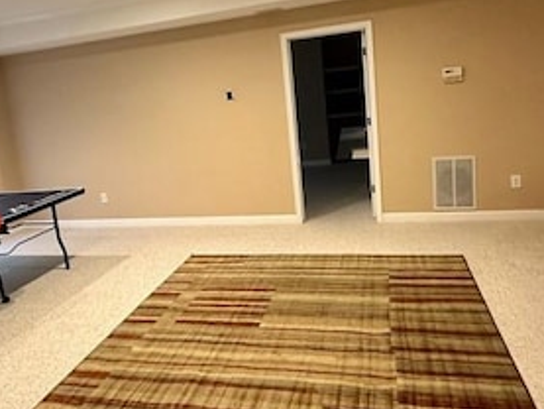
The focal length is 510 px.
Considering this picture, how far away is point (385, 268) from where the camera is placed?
431cm

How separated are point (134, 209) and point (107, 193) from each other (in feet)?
1.41

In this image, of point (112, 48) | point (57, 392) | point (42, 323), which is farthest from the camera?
point (112, 48)

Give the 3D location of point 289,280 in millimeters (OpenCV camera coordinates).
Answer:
(109, 590, 4203)

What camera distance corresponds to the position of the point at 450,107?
5.26 metres

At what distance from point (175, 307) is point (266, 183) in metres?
2.41

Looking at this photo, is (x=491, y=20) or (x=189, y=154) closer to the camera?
(x=491, y=20)

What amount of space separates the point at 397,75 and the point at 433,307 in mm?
2637

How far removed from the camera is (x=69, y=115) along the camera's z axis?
20.6 ft

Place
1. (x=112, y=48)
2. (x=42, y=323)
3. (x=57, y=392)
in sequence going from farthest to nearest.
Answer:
(x=112, y=48) → (x=42, y=323) → (x=57, y=392)

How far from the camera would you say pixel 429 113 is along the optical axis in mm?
5320

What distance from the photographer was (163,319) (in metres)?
3.63

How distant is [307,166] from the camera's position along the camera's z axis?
931cm

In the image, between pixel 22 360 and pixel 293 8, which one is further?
pixel 293 8

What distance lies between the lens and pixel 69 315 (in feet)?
12.4

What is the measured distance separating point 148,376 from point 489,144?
399 centimetres

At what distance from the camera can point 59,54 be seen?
20.1 feet

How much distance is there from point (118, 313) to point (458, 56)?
3957mm

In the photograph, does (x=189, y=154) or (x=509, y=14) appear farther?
(x=189, y=154)

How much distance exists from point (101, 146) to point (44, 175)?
3.45 ft

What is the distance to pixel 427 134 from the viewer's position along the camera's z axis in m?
5.38

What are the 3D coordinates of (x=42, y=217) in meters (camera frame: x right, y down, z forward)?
(-3.22, 0.16, 6.78)

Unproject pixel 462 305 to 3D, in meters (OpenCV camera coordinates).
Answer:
(1.22, 0.64, 3.58)
